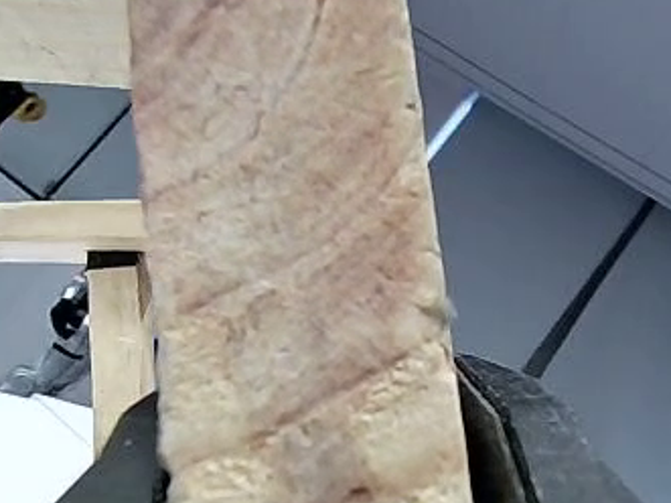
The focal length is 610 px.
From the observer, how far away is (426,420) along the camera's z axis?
5.9 centimetres

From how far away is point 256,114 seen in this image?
0.241ft

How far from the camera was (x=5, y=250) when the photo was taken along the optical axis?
0.203 meters

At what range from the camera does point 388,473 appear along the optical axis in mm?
58

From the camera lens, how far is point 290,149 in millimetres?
71

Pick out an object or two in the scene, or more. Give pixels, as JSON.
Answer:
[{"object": "leg", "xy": [122, 331]}]

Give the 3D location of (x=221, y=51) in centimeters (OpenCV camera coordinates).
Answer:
(-1.3, -2.3, 7.6)

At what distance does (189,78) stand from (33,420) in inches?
31.82

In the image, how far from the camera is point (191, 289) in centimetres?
6.7

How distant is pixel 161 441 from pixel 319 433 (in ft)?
0.055

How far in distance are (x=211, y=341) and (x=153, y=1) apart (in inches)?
1.68

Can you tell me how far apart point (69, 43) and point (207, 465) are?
0.102 m

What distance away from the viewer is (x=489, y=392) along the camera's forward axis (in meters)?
0.073

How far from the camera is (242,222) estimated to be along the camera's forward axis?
69 mm

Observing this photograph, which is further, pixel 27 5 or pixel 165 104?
pixel 27 5

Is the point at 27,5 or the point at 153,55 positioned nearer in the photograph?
the point at 153,55

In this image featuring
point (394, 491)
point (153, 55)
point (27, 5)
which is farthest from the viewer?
point (27, 5)

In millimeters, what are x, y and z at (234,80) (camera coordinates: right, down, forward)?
(-12, -20, 75)
